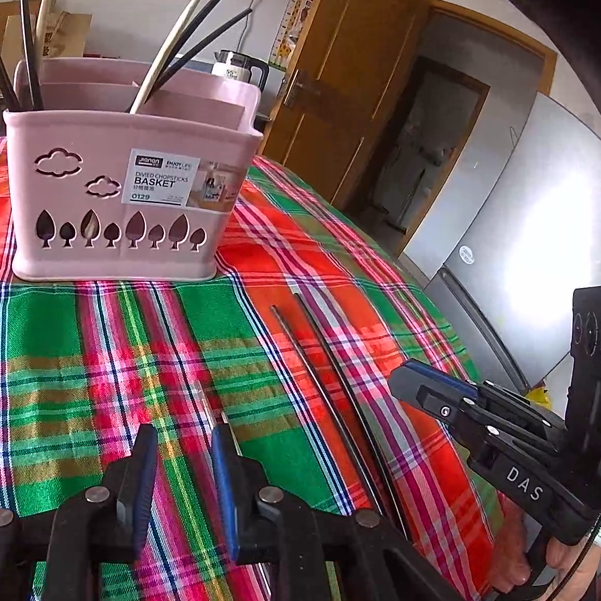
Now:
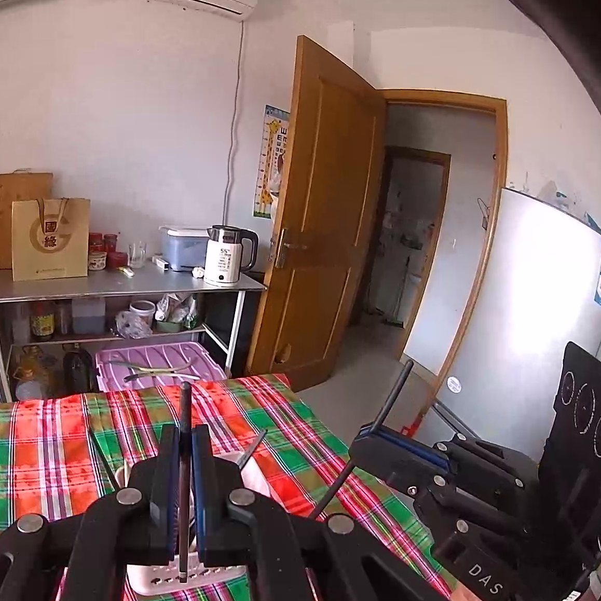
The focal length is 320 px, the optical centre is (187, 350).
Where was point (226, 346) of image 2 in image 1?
hidden
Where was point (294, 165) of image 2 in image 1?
[318, 15]
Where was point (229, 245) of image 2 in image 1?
[237, 68]
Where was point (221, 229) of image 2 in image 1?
[230, 53]
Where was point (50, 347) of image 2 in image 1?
hidden
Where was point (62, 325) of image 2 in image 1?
hidden
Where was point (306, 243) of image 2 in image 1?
[321, 90]
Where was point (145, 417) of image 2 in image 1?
hidden
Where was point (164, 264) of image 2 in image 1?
hidden
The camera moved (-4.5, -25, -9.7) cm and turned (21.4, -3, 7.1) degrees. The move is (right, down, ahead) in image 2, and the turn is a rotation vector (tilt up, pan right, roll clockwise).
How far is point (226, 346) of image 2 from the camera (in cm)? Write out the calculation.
In image 1: hidden, so can't triangulate
Depth by eye ≈ 149.4 cm
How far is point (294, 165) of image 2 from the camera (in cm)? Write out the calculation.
In image 1: (318, 15)
Lens distortion: too large to triangulate
Depth by eye ≈ 111.9 cm
